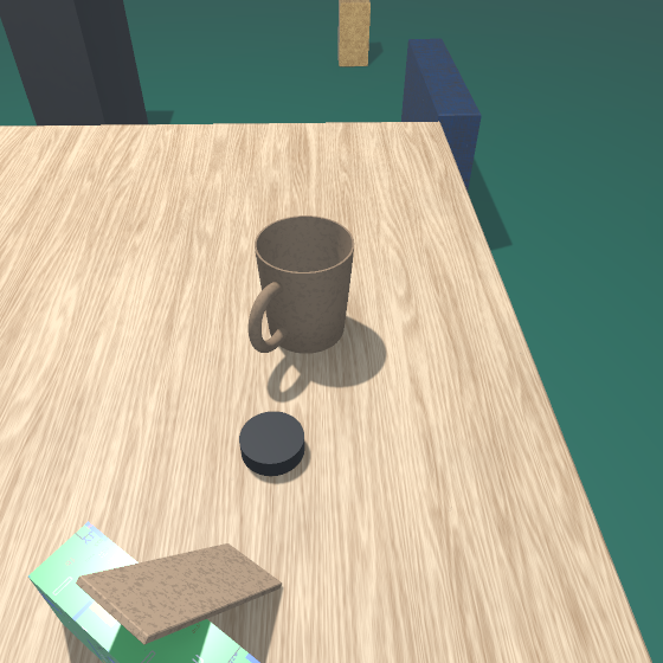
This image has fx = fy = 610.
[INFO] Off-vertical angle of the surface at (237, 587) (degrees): 40
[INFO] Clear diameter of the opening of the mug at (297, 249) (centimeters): 7.5
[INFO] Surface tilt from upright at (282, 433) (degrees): 90
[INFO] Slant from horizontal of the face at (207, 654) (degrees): 0
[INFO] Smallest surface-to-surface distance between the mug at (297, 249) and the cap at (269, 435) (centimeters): 5.0
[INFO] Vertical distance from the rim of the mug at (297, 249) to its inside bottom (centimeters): 8.5
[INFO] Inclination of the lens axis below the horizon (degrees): 43
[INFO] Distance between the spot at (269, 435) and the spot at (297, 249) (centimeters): 17.2
